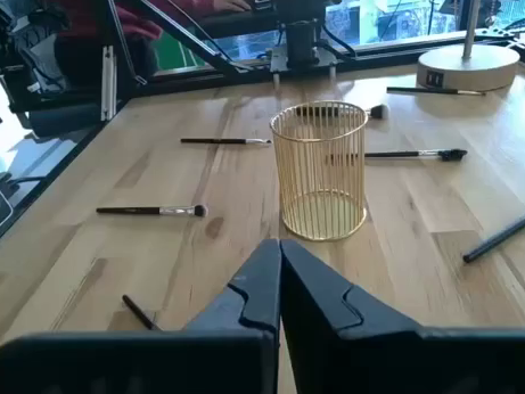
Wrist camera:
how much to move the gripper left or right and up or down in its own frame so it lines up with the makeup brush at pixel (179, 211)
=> Go 8.6 cm to the left and 10.7 cm down.
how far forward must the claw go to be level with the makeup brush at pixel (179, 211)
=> 27.2 cm more.
